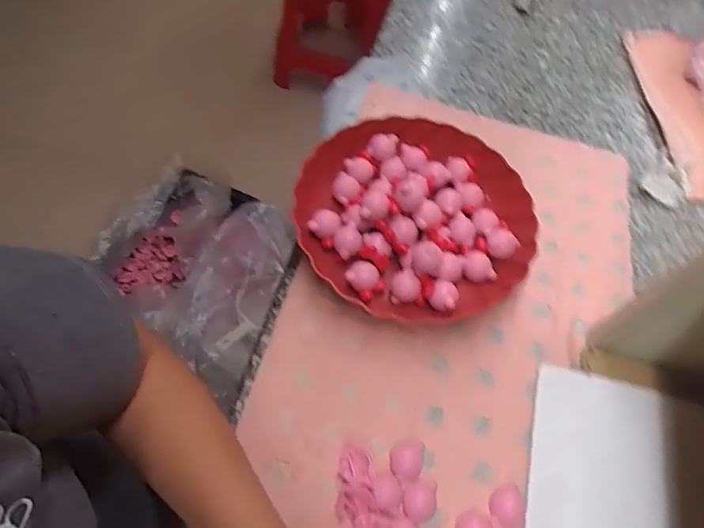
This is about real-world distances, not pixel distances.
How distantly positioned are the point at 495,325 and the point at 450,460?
135 millimetres

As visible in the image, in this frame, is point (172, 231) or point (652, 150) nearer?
point (652, 150)

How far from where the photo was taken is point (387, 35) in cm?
67.0

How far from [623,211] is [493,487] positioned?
0.366 metres

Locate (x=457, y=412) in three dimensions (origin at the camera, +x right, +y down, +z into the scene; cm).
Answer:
(9.5, 13.4, 42.1)

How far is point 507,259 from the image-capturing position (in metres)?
0.476

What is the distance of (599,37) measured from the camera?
0.715 metres

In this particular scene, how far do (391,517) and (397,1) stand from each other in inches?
27.91

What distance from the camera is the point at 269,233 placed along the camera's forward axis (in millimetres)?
1120

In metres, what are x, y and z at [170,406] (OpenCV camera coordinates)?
(-0.136, 0.107, 0.351)

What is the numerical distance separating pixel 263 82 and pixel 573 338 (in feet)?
4.854

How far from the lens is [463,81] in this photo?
0.632 metres

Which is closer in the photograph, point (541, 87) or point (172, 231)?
point (541, 87)

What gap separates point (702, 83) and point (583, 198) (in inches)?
11.60

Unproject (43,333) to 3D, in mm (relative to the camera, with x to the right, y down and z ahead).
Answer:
(-160, 36, 243)

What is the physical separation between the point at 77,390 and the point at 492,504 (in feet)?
1.055

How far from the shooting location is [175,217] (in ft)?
4.015

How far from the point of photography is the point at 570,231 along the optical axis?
52.7 centimetres

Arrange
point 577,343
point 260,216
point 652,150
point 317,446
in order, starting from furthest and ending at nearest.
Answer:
point 260,216, point 652,150, point 577,343, point 317,446

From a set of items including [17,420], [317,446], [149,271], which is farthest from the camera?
[149,271]

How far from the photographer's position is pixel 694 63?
664 mm

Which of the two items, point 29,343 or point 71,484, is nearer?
point 29,343

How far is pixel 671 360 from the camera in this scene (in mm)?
439
